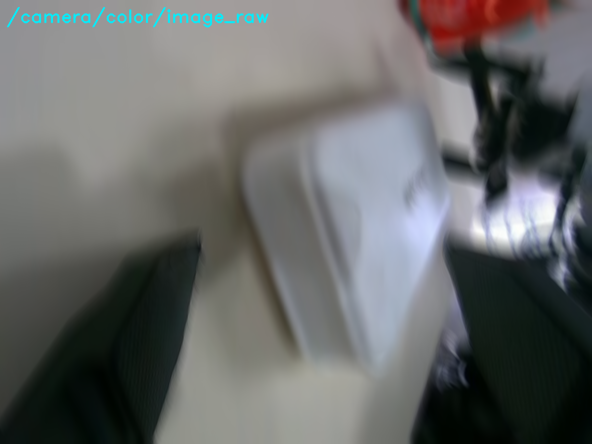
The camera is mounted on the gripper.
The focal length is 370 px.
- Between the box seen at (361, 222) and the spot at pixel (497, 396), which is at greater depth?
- The box seen at (361, 222).
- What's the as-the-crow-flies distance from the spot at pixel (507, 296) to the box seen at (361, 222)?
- Straight line: 51 mm.
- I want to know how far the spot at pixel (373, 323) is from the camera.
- Approximately 118 mm.
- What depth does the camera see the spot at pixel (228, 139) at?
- 124 mm.
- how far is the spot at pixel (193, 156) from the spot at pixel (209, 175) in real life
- Around 8 mm, point to point.
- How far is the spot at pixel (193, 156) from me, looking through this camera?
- It's about 110 mm away.
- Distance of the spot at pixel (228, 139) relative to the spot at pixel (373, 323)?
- 78 mm or so.
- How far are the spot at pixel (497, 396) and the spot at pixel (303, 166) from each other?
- Best guess: 71 mm.
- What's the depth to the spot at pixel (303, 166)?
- That's 102 mm.
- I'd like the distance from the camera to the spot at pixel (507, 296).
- I'd say 73 mm.
